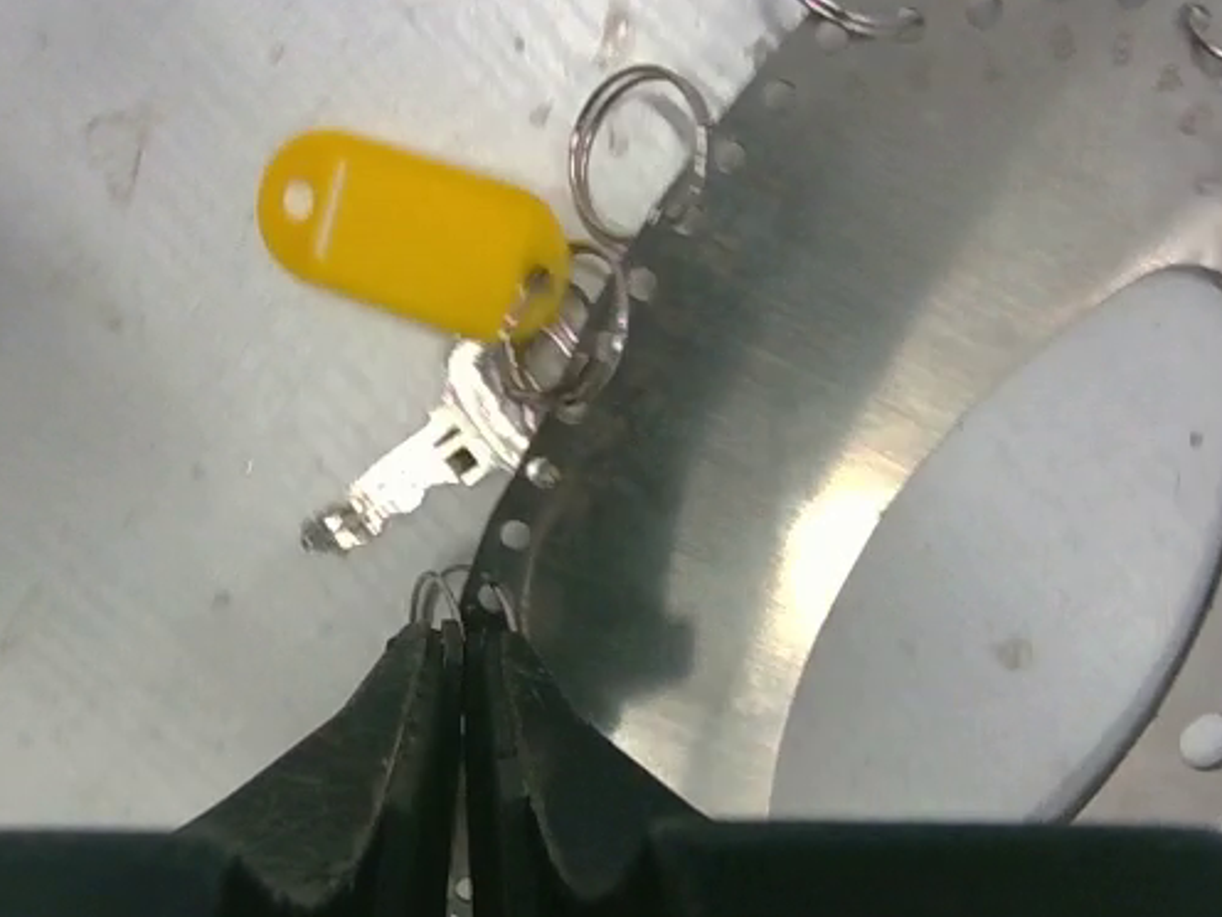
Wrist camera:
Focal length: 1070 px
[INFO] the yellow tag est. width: 21 mm
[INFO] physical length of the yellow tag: 47 mm
